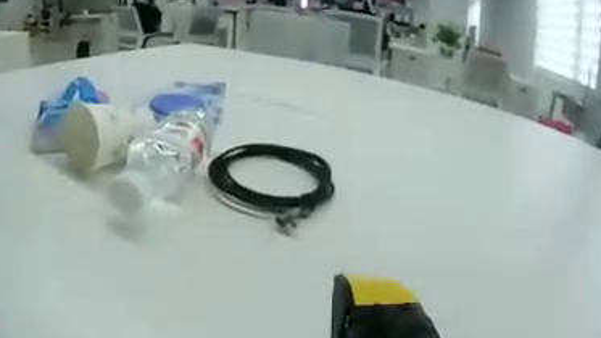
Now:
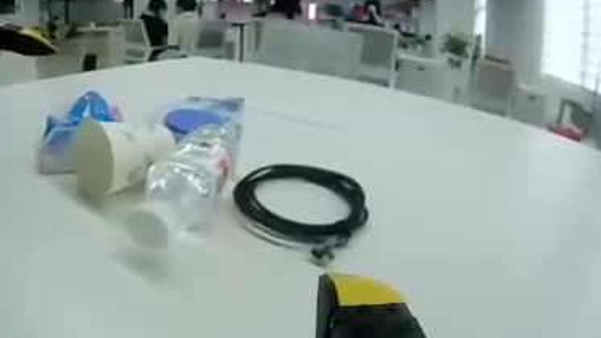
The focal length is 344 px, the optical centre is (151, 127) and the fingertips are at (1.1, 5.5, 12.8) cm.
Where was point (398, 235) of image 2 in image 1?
[369, 211]
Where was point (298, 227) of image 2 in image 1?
[267, 199]
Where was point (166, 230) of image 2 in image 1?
[143, 201]
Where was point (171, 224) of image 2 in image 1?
[148, 195]
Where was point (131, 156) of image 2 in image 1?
[115, 136]
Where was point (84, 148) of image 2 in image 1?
[73, 129]
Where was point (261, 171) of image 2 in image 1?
[236, 149]
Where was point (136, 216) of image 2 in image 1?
[116, 186]
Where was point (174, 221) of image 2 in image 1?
[151, 193]
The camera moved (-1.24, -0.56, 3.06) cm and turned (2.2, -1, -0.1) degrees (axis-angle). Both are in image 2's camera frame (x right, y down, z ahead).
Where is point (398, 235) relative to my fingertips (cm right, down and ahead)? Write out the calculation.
Same point in image 1: (369, 211)
Lens distortion: too large to triangulate
Depth by eye ≈ 23.3 cm
Right of the camera ≈ 21.7 cm
Down from the camera ≈ 9.5 cm
Offset = (right, down, depth) - fingertips = (21.7, 9.5, 23.3) - (1.1, 5.5, 12.8) = (20.6, 4.0, 10.5) cm
Would closing now pinch that exact spot? no
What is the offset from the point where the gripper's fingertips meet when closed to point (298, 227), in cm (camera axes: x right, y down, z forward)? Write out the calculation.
Same point in image 1: (267, 199)
Lens distortion: too large to triangulate
Depth by eye ≈ 24.9 cm
Right of the camera ≈ 11.8 cm
Down from the camera ≈ 8.0 cm
Offset = (right, down, depth) - fingertips = (11.8, 8.0, 24.9) - (1.1, 5.5, 12.8) = (10.7, 2.5, 12.1) cm
Would closing now pinch that exact spot? no
